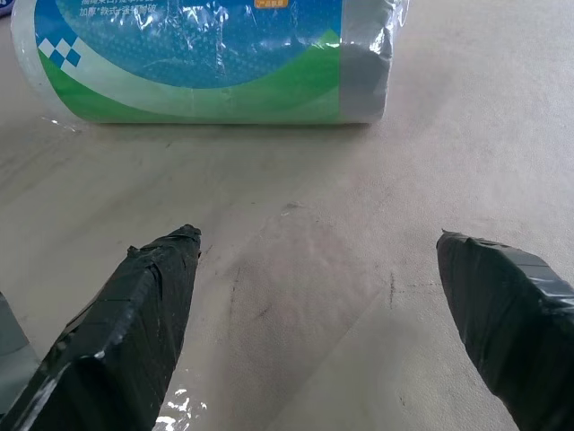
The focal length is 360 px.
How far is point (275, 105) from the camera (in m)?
0.151
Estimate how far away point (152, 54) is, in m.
0.145
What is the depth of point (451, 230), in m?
0.127
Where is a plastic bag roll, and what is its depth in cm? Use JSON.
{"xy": [207, 57], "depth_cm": 14.2}
